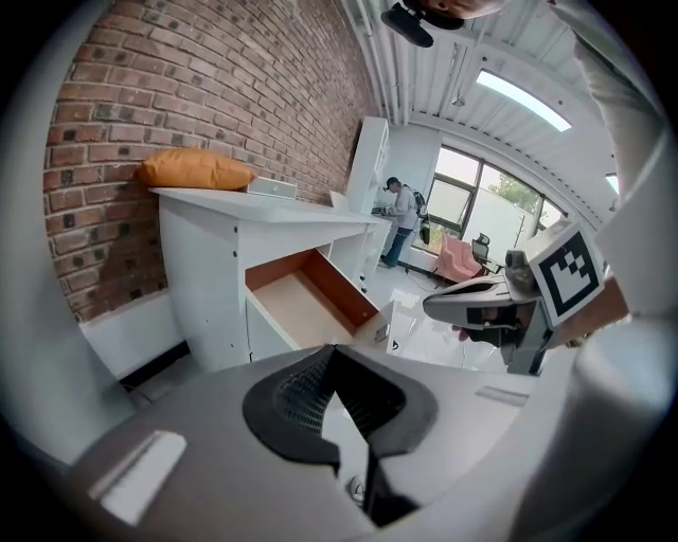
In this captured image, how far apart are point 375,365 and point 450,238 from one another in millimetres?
3300

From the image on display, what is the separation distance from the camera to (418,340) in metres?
1.21

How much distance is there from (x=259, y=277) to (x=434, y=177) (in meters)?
3.65

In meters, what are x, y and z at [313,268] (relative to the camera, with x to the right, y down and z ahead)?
(-0.072, -0.006, 0.511)

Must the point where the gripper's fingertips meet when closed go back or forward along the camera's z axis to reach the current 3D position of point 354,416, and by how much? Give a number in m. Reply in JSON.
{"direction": "back", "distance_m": 0.029}

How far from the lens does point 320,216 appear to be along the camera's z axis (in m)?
0.23

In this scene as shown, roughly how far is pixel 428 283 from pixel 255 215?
9.397ft

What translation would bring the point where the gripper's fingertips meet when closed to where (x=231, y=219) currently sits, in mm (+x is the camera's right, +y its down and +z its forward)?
(-138, -117, 64)

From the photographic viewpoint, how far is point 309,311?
0.43 metres

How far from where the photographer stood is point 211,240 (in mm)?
204

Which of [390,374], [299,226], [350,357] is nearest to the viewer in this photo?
[390,374]

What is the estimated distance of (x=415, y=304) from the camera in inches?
67.84

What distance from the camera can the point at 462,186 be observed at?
249.0 cm

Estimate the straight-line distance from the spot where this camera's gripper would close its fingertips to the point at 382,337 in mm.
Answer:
238

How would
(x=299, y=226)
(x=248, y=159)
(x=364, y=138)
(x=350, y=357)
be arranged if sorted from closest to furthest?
(x=350, y=357) → (x=299, y=226) → (x=248, y=159) → (x=364, y=138)

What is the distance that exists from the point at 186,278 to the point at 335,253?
32.86 inches

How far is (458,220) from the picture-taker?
2721mm

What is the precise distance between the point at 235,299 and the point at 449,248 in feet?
10.41

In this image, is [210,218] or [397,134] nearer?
[210,218]

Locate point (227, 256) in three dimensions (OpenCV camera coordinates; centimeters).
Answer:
(-15.0, -1.9, 19.6)

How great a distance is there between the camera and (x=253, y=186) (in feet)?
1.80

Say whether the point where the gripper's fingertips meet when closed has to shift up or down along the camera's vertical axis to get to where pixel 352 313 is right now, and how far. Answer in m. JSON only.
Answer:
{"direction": "down", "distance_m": 0.090}

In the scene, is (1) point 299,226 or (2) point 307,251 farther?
(2) point 307,251

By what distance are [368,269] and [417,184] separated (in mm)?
2051

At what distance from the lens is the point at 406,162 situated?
8.245 ft

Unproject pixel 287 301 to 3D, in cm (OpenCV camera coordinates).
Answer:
(-12.6, 8.3, 40.8)

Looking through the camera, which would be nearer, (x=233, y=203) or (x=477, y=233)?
(x=233, y=203)
